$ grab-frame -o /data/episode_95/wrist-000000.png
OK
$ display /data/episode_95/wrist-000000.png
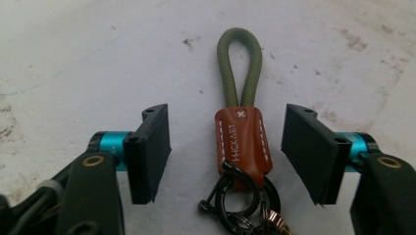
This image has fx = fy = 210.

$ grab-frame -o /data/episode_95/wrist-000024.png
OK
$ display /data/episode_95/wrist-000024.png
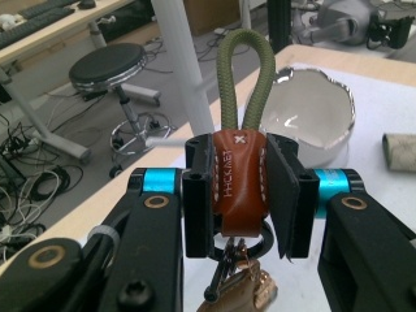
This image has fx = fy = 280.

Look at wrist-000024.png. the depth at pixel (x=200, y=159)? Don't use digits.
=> ninety millimetres
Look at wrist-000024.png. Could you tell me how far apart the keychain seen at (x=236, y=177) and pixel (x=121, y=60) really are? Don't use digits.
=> one thousand one hundred sixty millimetres
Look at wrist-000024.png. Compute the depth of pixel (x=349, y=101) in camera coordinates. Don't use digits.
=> three hundred thirty-eight millimetres
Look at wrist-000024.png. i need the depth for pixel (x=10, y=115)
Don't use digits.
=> one thousand nine hundred fifty-six millimetres
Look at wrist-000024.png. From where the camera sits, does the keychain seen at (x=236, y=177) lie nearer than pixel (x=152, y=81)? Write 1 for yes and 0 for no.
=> 1
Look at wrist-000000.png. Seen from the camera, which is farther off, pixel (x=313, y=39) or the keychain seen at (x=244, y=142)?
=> pixel (x=313, y=39)
